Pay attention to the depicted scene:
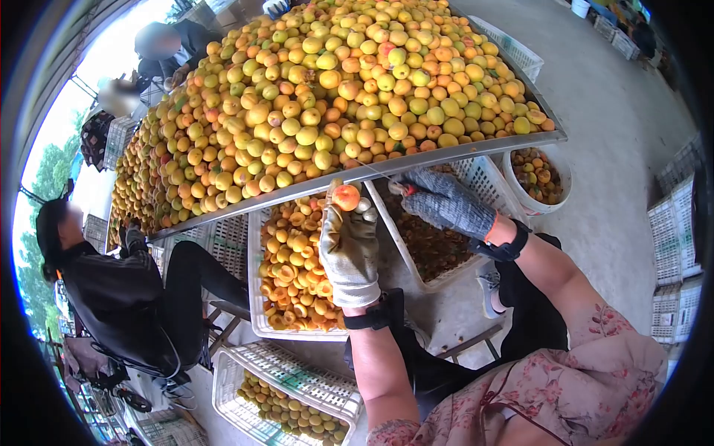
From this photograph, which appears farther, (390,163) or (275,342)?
(275,342)

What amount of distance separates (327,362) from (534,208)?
0.893 meters

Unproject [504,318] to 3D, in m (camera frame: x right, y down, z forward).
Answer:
(0.511, 0.381, 0.638)

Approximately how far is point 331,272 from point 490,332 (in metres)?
0.696

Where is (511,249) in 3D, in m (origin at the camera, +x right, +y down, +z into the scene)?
(0.203, 0.051, 0.258)

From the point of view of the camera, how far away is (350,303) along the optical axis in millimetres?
292

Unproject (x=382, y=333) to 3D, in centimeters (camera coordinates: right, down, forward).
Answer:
(3.0, 17.7, 29.8)

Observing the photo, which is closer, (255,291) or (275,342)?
(255,291)

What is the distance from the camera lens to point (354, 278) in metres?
0.294

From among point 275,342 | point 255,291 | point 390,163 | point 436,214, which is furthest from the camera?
point 275,342

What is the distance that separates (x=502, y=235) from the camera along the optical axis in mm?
252

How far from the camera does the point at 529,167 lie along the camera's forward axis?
57.3 cm

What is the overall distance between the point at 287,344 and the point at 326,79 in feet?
2.998

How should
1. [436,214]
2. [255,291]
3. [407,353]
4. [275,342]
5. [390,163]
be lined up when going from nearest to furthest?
[436,214], [407,353], [390,163], [255,291], [275,342]

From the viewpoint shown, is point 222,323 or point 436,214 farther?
point 222,323

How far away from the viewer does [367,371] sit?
0.277 meters

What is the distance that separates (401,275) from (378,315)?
51.7 cm

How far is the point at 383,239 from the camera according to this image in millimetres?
845

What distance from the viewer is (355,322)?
0.984ft

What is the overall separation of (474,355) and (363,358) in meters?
0.599

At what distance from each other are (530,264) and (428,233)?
1.675 ft

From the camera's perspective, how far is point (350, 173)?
1.430 feet

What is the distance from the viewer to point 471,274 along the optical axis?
71.4cm
